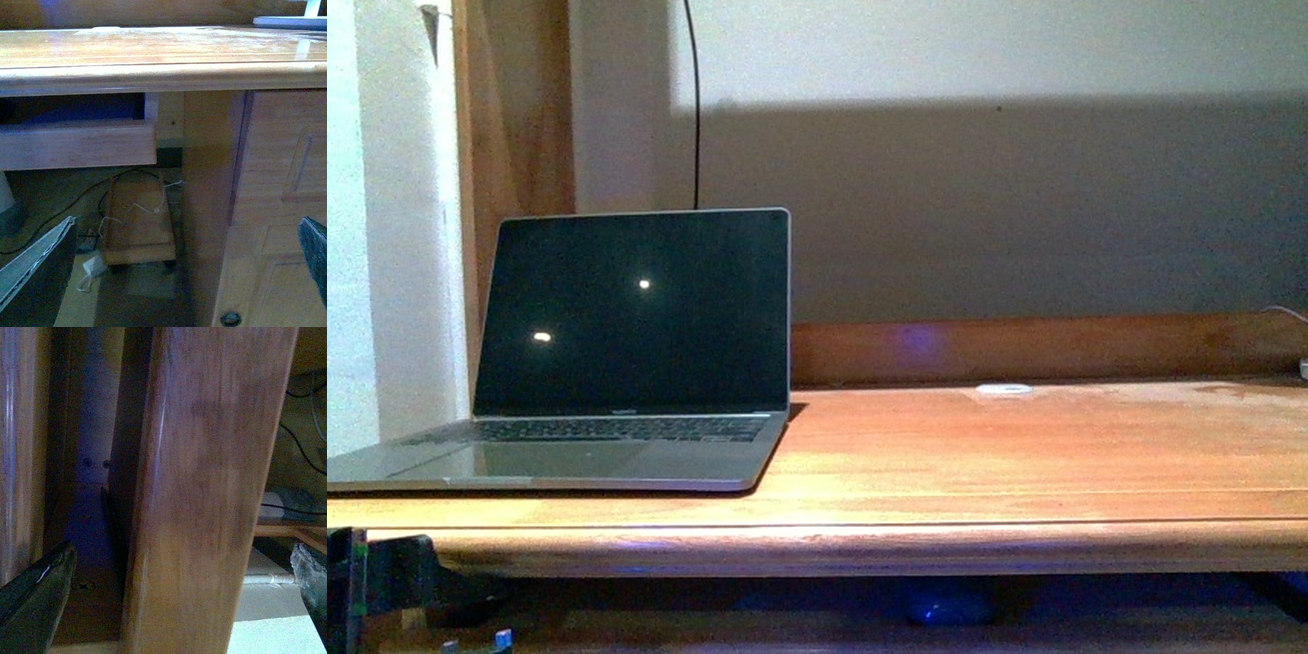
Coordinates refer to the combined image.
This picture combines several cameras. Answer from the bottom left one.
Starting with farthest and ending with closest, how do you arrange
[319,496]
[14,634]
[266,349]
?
[319,496], [266,349], [14,634]

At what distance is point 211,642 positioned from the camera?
0.11 meters

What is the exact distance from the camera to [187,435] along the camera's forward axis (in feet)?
0.29

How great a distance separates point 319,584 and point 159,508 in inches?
2.23

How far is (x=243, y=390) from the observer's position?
0.292 ft

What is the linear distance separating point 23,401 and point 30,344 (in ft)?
0.05

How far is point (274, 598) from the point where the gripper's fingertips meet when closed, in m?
0.63

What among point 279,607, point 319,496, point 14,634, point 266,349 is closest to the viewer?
point 14,634

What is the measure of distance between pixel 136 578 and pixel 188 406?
0.06 metres

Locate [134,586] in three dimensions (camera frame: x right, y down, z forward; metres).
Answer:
(-0.011, 0.036, 0.101)

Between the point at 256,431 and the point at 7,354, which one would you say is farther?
the point at 256,431

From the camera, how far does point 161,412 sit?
8.6 centimetres

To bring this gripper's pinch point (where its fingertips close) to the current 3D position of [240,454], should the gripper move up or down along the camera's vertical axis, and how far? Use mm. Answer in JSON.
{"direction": "up", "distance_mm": 35}

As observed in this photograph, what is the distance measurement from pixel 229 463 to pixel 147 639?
0.07 metres

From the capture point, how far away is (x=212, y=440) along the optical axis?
9.1 cm

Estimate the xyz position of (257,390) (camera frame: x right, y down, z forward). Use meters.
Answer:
(0.031, -0.033, 0.090)

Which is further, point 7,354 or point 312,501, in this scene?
point 312,501

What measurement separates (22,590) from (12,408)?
50 mm

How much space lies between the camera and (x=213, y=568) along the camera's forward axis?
0.338 ft

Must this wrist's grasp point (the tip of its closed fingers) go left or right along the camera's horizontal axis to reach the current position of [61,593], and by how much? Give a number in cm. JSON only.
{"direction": "left", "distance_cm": 4.1}

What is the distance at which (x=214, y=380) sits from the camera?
8.6cm

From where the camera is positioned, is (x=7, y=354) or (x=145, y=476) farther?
(x=145, y=476)

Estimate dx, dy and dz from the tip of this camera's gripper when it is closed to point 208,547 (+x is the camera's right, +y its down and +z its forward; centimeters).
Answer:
(0.9, -0.2, -0.1)

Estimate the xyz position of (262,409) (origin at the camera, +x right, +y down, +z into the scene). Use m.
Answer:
(0.033, -0.027, 0.092)

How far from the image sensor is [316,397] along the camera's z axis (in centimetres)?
87.9

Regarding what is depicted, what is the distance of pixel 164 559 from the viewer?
0.323ft

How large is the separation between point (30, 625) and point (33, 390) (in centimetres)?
6.7
